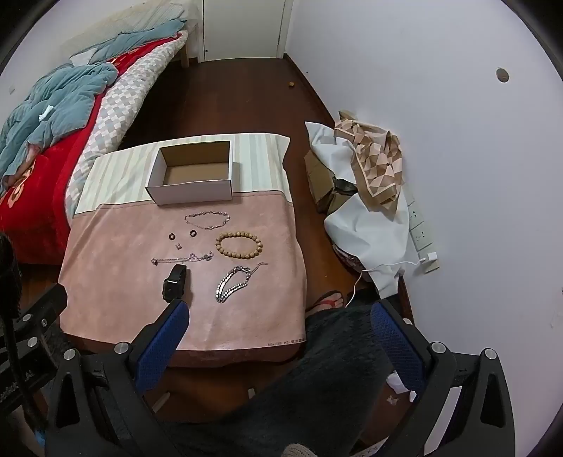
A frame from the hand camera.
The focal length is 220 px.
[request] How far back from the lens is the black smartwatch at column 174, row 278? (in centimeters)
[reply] 33.5
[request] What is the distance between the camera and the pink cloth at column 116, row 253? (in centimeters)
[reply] 37.4
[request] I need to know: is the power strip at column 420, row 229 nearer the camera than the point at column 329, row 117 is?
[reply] yes
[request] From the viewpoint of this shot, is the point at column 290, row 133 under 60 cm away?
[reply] no
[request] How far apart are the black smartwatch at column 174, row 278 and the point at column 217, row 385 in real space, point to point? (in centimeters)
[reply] 58.5
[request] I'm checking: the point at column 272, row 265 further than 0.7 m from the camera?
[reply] no
